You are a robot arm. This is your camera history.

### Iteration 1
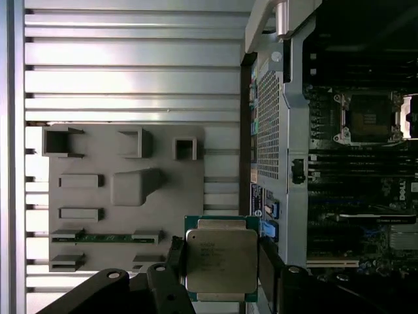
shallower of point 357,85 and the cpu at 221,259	the cpu at 221,259
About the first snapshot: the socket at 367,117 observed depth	35.6 centimeters
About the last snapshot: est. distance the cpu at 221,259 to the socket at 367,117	31.8 centimeters

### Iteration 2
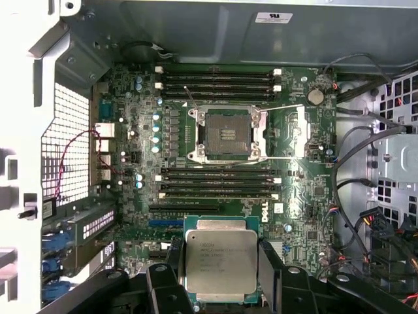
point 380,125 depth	34.6 centimeters

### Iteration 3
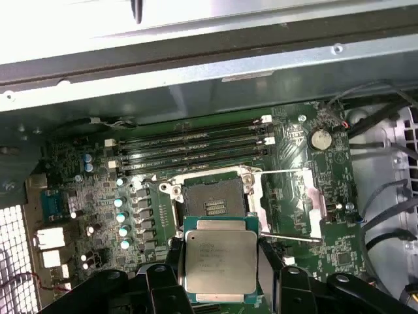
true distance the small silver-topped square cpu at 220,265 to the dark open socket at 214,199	11.0 centimeters

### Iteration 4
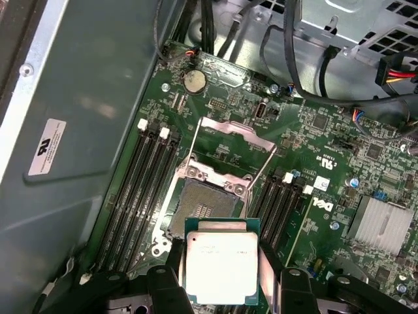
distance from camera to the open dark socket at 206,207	24.3 centimeters
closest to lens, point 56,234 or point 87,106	point 87,106
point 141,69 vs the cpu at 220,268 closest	the cpu at 220,268
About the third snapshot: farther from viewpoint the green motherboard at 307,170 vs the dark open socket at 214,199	the dark open socket
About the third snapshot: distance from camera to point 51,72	10.6 centimeters
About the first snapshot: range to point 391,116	35.6 centimeters
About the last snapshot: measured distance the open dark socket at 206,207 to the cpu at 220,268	9.7 centimeters
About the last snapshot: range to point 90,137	17.4 centimeters
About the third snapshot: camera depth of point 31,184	23.2 centimeters
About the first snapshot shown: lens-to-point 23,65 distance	36.1 centimeters
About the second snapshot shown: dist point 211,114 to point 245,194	11.2 centimeters
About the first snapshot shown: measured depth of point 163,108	36.7 centimeters
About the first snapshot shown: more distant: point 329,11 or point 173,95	point 173,95
